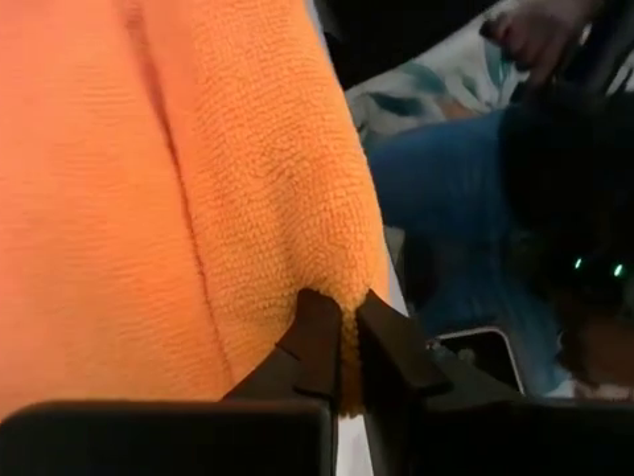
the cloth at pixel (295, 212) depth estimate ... 4in
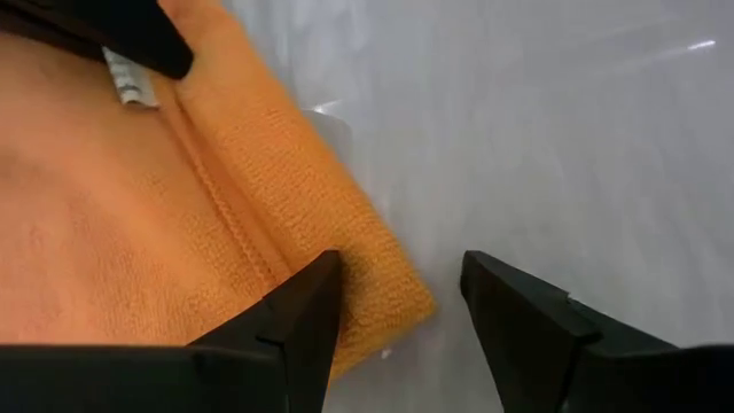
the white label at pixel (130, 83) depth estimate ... 5in
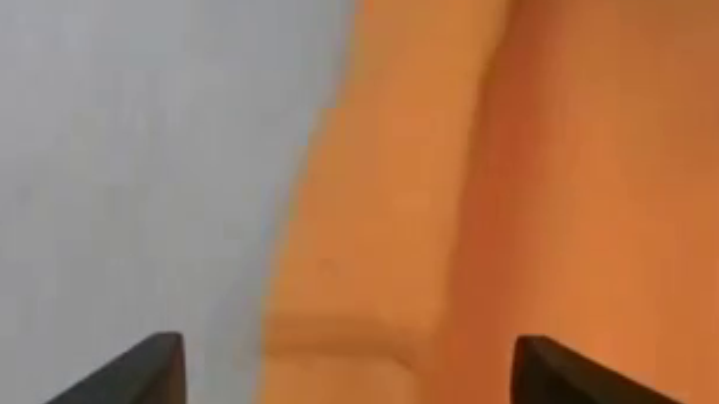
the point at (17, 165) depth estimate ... 7in
